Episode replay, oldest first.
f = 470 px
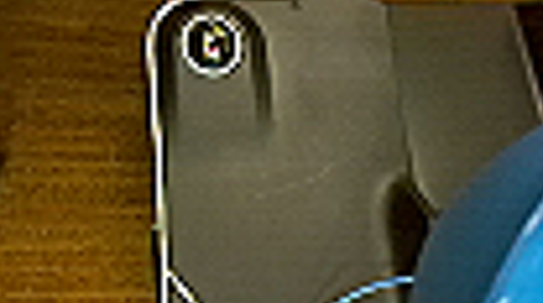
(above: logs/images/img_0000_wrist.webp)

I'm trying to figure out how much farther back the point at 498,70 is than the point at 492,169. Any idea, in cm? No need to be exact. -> Around 40 cm deeper.
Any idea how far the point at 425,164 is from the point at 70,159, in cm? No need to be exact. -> 49 cm or so.
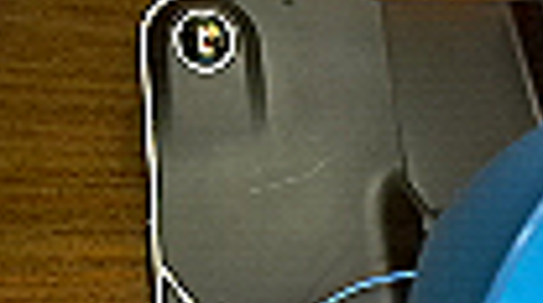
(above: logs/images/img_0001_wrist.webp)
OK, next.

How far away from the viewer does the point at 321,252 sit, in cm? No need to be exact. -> The depth is 41 cm.
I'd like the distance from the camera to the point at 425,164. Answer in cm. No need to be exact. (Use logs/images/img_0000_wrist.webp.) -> Close to 48 cm.
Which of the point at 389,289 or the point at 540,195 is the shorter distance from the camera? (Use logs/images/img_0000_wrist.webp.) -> Pretty sure it's the point at 540,195.
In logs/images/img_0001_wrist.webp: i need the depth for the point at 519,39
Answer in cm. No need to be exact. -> 54 cm from the camera.
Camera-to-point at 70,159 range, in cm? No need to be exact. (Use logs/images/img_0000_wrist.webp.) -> About 70 cm.
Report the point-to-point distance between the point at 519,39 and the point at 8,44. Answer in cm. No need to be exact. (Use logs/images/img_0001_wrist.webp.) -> It's about 65 cm.
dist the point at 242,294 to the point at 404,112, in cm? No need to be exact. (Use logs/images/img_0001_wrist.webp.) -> It comes to 25 cm.
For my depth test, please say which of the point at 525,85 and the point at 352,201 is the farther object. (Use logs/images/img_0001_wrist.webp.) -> The point at 525,85, it's more distant.
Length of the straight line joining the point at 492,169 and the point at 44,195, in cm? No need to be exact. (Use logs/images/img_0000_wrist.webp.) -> They're about 68 cm apart.
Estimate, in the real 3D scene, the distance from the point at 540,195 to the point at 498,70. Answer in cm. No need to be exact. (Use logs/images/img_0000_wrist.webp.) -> Somewhere around 49 cm.
